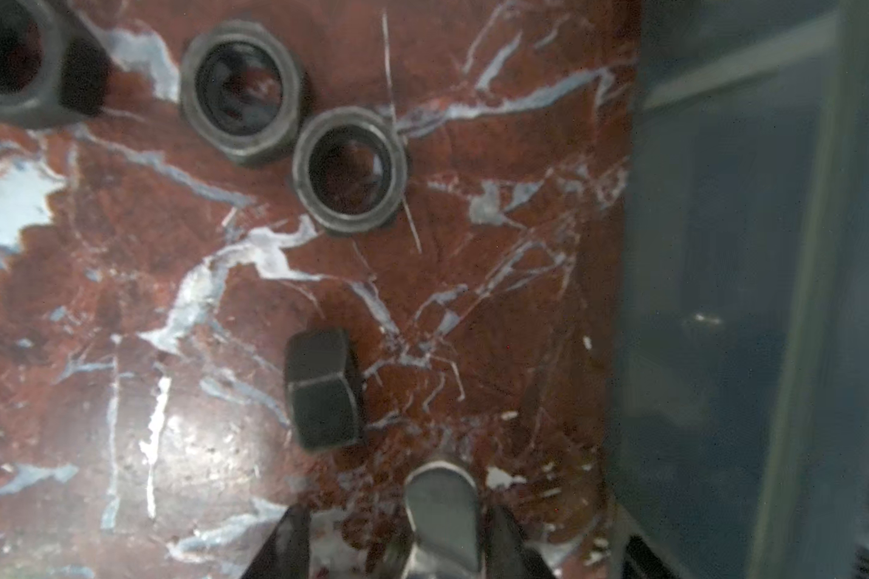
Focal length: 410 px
To line the gripper up with the organizer box at (708, 299), it needs to move 4.9 centimetres to the right.
Per the wrist feed, pointing the jaws at the organizer box at (708, 299) needs a move up.
To line the gripper up with the silver wing nut at (439, 521), it needs to move 0.9 centimetres to the right.
